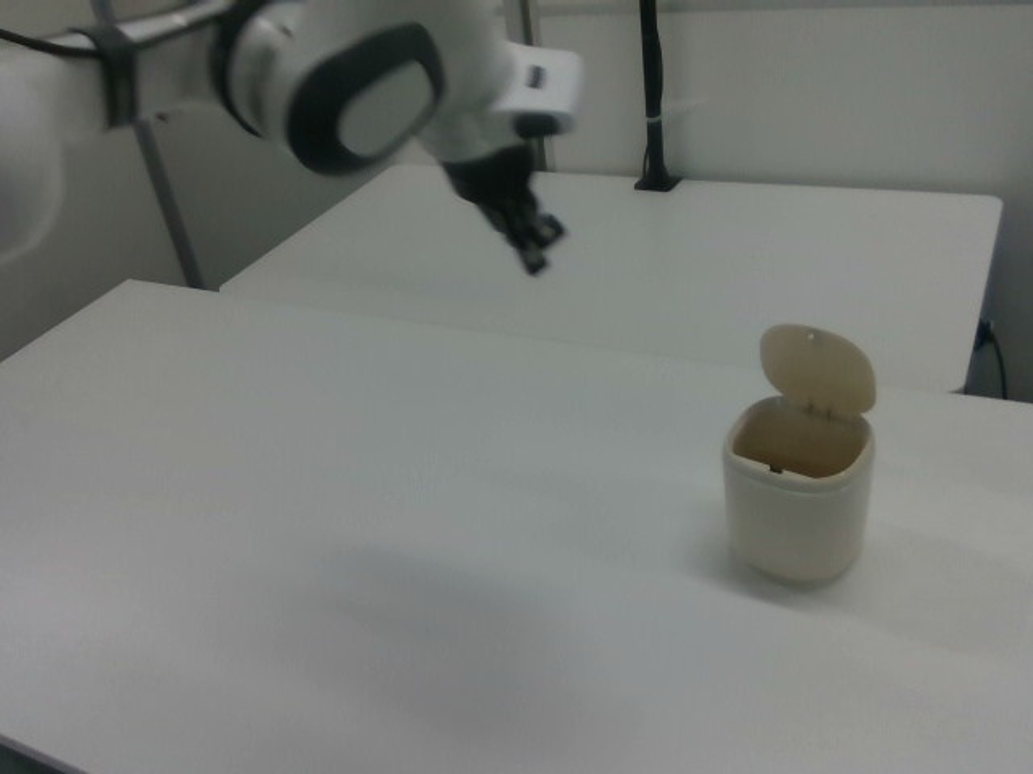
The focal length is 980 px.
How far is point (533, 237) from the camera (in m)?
0.79
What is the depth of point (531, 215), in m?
0.78
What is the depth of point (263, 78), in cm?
60.6
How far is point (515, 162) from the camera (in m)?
0.74
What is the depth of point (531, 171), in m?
0.76
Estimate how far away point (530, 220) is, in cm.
78.1
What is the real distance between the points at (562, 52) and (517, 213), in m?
0.13
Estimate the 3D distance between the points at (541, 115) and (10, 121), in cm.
33.9
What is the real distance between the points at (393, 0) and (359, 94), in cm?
6.1
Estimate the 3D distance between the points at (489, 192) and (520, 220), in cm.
4.0
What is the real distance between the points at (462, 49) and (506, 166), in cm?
11.5
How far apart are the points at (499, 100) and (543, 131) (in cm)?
3.8
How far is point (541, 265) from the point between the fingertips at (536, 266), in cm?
1.6
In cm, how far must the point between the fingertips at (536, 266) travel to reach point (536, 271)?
1.8
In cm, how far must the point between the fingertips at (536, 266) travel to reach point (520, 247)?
5.4
